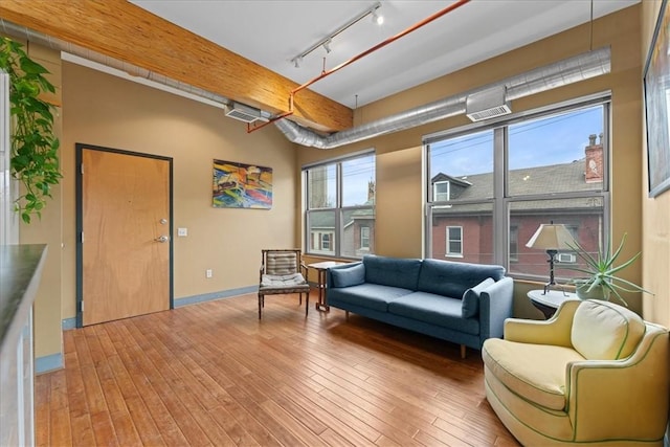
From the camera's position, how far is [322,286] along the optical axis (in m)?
4.29

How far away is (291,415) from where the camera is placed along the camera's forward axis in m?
1.93

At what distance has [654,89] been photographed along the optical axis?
1.82 meters

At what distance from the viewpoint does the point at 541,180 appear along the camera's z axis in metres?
3.15

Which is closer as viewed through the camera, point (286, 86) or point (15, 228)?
point (15, 228)

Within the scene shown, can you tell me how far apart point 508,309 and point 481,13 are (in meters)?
2.81

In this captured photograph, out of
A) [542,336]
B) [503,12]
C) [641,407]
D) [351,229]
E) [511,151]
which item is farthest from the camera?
[351,229]

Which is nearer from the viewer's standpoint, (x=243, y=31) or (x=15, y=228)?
(x=15, y=228)

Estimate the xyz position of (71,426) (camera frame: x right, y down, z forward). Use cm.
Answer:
(-164, 127, 182)

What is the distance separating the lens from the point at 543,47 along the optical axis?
304 cm

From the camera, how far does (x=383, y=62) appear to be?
11.3 ft

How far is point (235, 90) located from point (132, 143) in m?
1.78

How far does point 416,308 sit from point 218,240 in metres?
3.31

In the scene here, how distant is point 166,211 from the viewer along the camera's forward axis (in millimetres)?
4191

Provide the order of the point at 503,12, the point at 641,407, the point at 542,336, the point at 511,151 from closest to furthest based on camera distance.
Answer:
the point at 641,407 → the point at 542,336 → the point at 503,12 → the point at 511,151

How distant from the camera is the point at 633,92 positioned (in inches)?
101

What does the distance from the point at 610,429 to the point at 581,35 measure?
3.32 meters

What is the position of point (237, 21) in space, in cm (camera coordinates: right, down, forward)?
(-92, -190, 274)

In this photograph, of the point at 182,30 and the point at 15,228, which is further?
the point at 182,30

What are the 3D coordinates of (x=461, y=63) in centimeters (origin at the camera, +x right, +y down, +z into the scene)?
(152, -192, 351)

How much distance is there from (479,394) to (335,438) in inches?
45.4

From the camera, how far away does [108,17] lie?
7.98ft

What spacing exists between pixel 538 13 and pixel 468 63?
890mm
